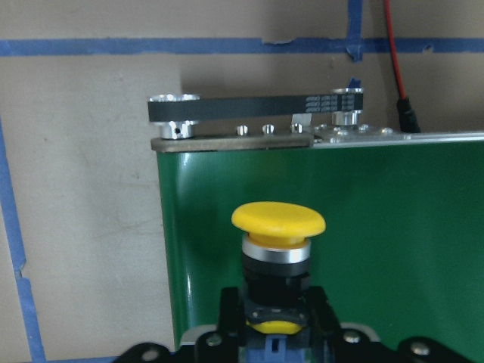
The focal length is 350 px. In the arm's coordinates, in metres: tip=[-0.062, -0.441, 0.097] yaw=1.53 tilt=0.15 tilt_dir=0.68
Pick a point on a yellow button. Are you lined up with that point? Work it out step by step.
Yellow button: pixel (278, 219)
Going straight down, the gripper lands at: (271, 308)
Error right in the picture ≈ 0.002 m
Error up in the picture ≈ 0.046 m
Picture right, in the arm's axes = (cos(yaw), sin(yaw)) = (cos(1.53), sin(1.53)) = (0.041, 0.999)
Picture up, in the arm's axes = (-sin(yaw), cos(yaw)) = (-0.999, 0.041)
Move = error right · picture right + error up · picture up = 0.002 · (0.041, 0.999) + 0.046 · (-0.999, 0.041) = (-0.046, 0.004) m
New position = tip + move = (-0.062, -0.441) + (-0.046, 0.004) = (-0.108, -0.437) m
Length of the move = √((-0.046)² + 0.004²) = 0.046 m
Lined up (within 0.02 m)? 0.046 ≥ 0.02, so no
